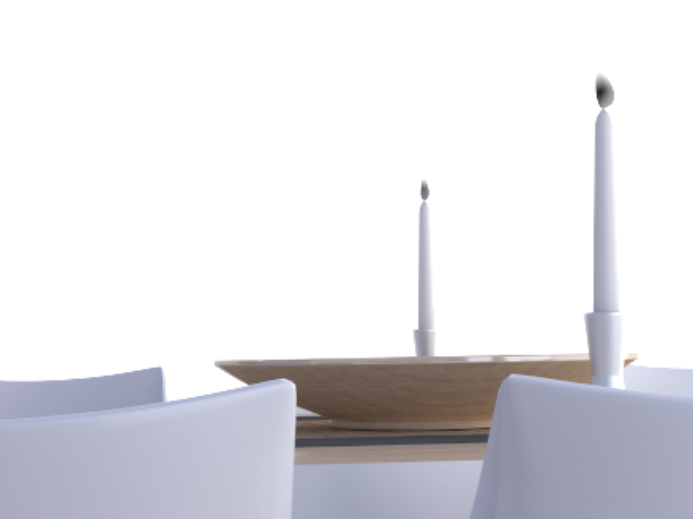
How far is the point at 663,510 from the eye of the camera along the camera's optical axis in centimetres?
89

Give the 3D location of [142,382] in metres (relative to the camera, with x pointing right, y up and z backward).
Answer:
(-0.34, -0.21, -2.34)

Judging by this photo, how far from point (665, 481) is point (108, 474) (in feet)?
1.15

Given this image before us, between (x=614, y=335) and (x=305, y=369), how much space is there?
339 mm

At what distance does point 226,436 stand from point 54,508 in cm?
12

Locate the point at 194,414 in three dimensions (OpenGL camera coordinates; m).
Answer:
(-0.09, -0.09, -0.85)

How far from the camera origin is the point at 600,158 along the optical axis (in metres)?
1.31

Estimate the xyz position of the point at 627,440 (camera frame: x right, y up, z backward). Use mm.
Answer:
(177, -115, -891)

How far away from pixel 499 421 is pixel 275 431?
150 millimetres

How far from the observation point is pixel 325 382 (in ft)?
4.85

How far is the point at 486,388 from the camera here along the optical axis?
147cm

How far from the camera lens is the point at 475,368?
4.69 ft

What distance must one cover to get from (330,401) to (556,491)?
638mm

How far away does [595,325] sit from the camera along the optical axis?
130cm

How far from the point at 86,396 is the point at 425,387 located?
104 centimetres

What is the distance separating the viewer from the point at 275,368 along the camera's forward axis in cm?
149

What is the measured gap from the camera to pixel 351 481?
113 centimetres

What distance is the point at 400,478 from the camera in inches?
44.8
